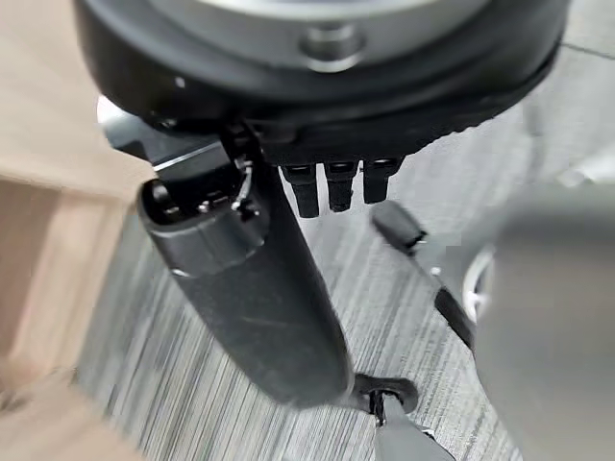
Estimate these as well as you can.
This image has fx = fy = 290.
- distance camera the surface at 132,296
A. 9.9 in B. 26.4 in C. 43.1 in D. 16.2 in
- B
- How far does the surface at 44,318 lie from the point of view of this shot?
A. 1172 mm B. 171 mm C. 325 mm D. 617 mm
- D
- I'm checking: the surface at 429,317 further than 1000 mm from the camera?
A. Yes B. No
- B
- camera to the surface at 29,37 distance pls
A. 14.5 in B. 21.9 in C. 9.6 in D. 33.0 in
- A
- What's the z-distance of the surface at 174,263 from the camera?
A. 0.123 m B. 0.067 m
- B
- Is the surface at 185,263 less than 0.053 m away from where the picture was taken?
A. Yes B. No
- B
